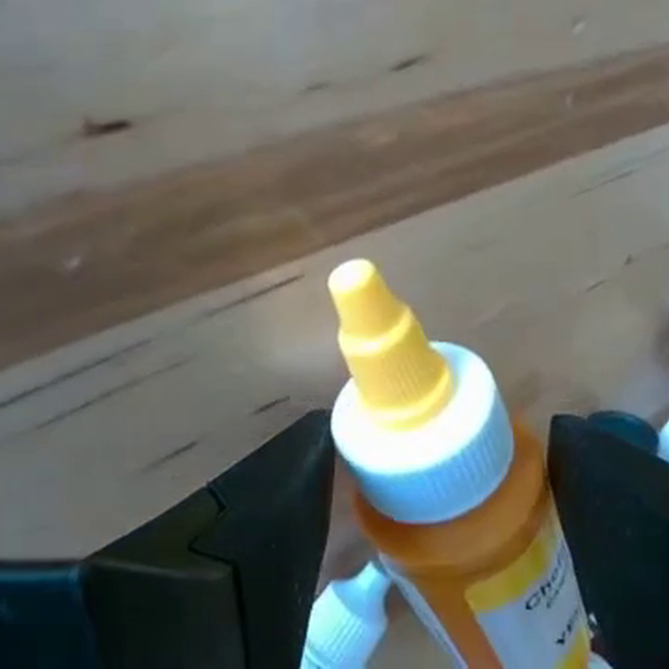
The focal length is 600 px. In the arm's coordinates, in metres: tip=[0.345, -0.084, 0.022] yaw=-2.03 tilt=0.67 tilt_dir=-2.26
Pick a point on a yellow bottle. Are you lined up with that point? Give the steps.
Yellow bottle: pixel (441, 484)
Going straight down, the gripper lands at: (453, 443)
Error right in the picture: about -0.017 m
Error up in the picture: about 0.009 m, ignoring height (the point only appears below the landing spot because of the viewpoint)
Picture right, in the arm's axes = (cos(yaw), sin(yaw)) = (cos(-2.03), sin(-2.03)) = (-0.443, -0.896)
Picture up, in the arm's axes = (-sin(yaw), cos(yaw)) = (0.896, -0.443)
Move = error right * picture right + error up * picture up = -0.017 * (-0.443, -0.896) + 0.009 * (0.896, -0.443) = (0.016, 0.011) m
Target = tip + move = (0.345, -0.084) + (0.016, 0.011) = (0.361, -0.073) m
Length of the move = sqrt(0.016^2 + 0.011^2) = 0.019 m
Lined up (within 0.02 m)? 0.019 < 0.02, so yes
